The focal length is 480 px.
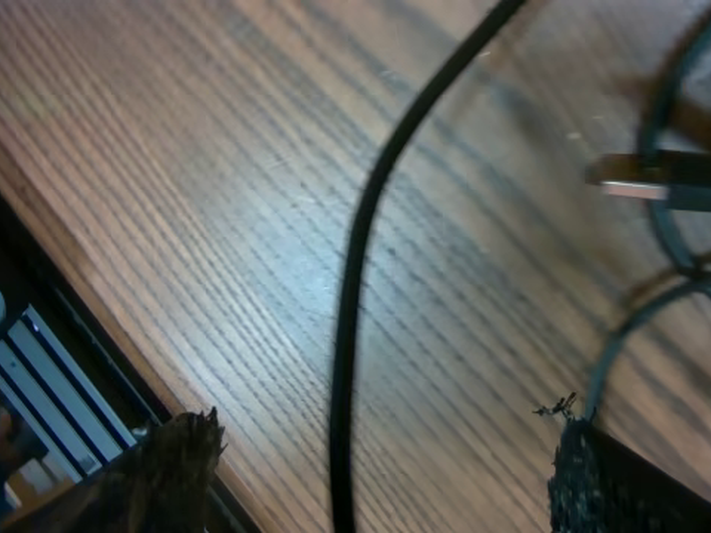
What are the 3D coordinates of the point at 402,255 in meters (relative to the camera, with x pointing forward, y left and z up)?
(0.156, -0.016, 0.004)

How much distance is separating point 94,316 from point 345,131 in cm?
15.4

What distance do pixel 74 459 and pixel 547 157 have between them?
0.808 ft

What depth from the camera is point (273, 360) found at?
0.194 m

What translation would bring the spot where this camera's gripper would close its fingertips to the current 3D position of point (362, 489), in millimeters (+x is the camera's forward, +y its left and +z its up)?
(101, 4, -56)

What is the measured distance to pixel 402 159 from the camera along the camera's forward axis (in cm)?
14.7

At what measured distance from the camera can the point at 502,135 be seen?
0.133 meters

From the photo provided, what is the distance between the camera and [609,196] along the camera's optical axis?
0.125 m

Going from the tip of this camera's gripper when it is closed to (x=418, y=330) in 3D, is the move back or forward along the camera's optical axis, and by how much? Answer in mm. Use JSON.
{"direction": "forward", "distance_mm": 68}

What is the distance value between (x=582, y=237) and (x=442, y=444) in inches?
3.55

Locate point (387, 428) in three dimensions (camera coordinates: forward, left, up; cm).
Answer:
(18.1, -1.2, -6.1)

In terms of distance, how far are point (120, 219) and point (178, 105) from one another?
5.8 cm

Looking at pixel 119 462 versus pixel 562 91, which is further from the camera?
pixel 562 91

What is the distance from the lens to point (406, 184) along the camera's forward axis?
14.9cm

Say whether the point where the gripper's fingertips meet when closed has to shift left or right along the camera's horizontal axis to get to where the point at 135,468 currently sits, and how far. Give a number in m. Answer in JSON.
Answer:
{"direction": "left", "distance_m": 0.038}

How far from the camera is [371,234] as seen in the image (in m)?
0.159

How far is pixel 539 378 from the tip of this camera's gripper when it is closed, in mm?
76

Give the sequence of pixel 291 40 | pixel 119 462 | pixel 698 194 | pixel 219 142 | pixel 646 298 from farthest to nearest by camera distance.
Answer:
pixel 219 142
pixel 291 40
pixel 646 298
pixel 698 194
pixel 119 462

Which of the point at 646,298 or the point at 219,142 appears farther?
the point at 219,142

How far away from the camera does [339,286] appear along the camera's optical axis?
0.170 metres

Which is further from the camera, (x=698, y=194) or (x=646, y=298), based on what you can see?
(x=646, y=298)

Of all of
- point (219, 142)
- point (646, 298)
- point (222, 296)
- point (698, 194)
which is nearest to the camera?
point (698, 194)

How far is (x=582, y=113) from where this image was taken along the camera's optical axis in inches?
4.82

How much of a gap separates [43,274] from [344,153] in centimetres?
15.8

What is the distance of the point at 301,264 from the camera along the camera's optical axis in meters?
0.174

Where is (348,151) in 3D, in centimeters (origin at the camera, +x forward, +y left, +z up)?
(15.3, 0.2, 3.6)

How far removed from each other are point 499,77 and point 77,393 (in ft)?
0.705
